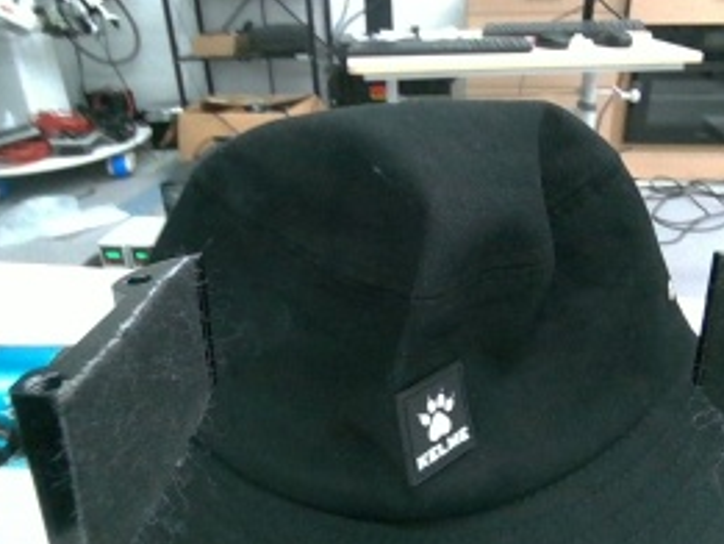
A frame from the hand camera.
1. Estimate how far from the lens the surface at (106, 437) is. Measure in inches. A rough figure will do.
3 inches
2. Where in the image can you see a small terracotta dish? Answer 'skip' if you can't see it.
skip
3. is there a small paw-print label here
yes
